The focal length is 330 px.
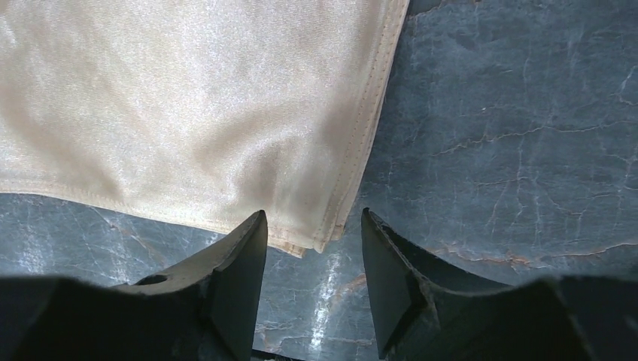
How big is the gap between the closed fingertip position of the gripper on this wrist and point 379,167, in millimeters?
40

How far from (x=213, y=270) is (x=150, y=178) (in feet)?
0.35

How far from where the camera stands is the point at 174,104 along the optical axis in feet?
0.49

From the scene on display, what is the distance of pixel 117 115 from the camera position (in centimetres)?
15.4

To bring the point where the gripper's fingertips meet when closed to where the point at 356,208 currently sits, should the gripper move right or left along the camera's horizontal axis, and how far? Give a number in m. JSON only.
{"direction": "right", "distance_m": 0.022}

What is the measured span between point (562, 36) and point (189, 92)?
0.15m

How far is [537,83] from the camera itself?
0.13 meters

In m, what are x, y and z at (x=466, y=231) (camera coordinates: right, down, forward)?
(0.076, 0.025, 0.166)

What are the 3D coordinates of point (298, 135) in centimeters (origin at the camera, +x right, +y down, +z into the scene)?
(-0.9, -2.1, 15.1)

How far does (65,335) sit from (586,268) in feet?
0.71

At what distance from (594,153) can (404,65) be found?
0.308 ft

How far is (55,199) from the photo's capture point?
18.4 centimetres

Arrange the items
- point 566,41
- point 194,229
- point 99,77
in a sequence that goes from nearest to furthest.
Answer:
point 566,41 < point 99,77 < point 194,229

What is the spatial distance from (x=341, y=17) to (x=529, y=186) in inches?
4.53

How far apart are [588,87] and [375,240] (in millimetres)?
109

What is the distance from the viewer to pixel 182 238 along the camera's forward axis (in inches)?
7.39

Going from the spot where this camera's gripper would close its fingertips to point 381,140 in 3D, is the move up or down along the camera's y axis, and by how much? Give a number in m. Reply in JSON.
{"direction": "up", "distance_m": 0.036}

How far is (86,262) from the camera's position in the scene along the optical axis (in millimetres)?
204

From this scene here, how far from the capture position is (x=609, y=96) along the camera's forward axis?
13.2cm

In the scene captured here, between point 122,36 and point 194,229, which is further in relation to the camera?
point 194,229

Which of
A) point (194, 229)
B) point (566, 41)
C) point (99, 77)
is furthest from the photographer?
point (194, 229)

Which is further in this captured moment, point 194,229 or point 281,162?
point 194,229

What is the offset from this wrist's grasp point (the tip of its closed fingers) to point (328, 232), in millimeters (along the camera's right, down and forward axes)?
(7, 10, 22)

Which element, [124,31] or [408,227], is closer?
[124,31]

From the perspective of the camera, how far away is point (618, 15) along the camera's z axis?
120mm

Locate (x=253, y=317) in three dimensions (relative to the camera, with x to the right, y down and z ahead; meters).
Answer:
(-0.023, 0.048, 0.116)

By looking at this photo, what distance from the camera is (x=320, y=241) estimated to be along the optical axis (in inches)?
6.85
